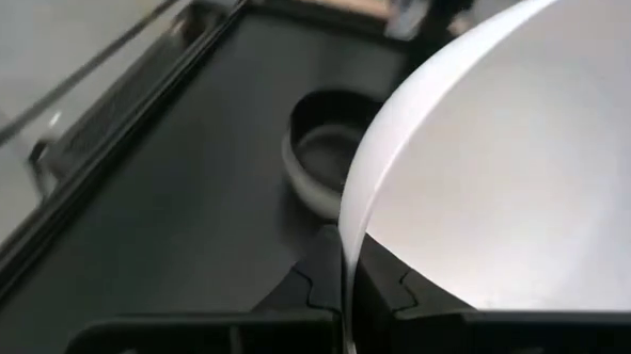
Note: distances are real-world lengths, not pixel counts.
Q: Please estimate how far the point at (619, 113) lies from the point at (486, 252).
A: Close to 71 millimetres.
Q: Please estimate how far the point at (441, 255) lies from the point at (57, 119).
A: Close to 1957 millimetres.
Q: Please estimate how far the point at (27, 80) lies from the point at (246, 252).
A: Close to 2061 millimetres.
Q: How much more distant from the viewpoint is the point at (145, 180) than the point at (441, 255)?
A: About 268 millimetres.
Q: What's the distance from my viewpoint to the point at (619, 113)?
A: Maybe 131 millimetres.
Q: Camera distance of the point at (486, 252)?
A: Approximately 141 millimetres.
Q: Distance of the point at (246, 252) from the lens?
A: I'd say 361 millimetres.
